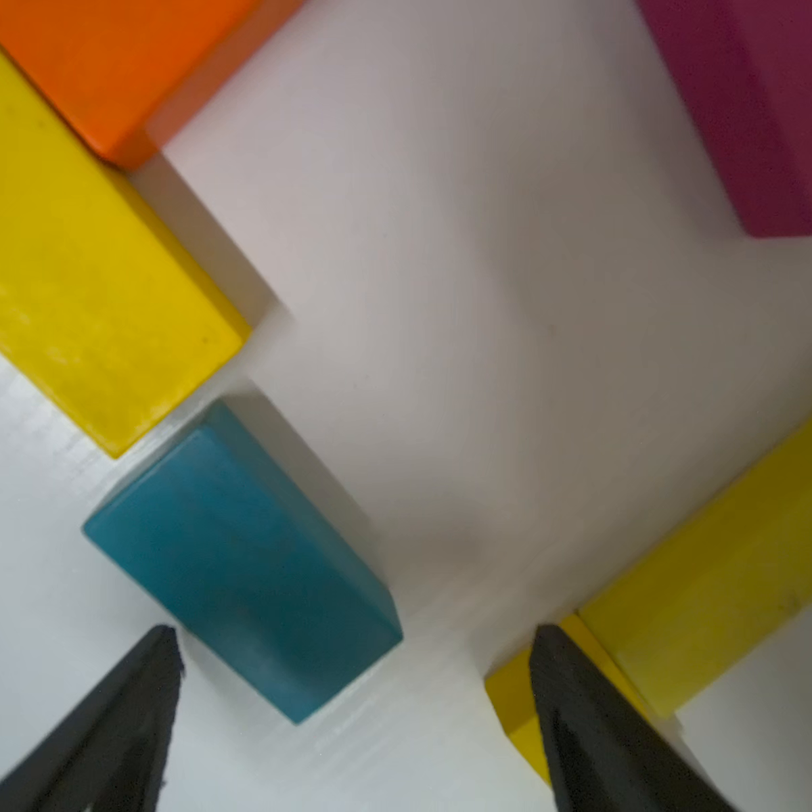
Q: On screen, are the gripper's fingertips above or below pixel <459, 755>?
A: above
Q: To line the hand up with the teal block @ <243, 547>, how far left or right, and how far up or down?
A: left: 2.0 centimetres / up: 2.8 centimetres
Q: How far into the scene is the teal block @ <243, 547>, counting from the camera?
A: about 8.5 centimetres
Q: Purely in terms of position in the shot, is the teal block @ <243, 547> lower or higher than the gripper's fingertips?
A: higher
